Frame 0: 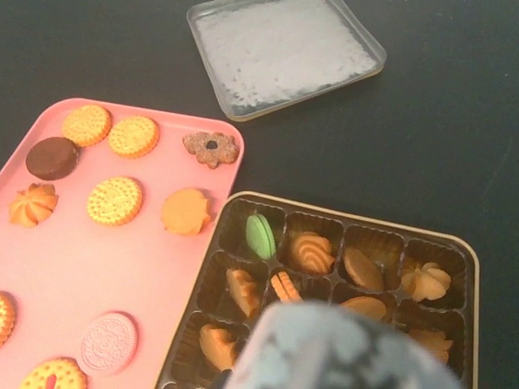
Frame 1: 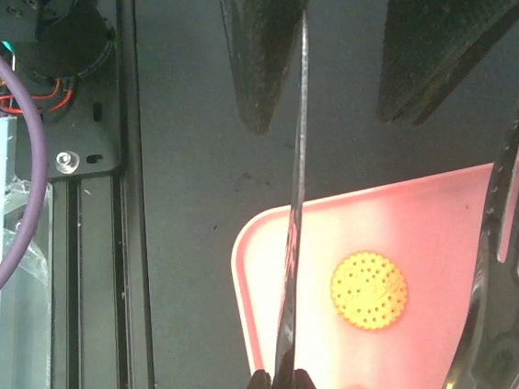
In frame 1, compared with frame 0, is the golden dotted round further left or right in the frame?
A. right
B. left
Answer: A
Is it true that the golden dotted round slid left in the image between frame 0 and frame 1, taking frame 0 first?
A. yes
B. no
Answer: B
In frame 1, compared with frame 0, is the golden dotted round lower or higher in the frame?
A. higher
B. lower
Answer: B
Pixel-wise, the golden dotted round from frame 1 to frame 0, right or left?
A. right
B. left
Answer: B
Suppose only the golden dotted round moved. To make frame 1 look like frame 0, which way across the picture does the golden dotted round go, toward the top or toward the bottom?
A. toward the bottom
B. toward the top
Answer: B
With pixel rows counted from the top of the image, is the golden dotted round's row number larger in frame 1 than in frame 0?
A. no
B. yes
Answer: B
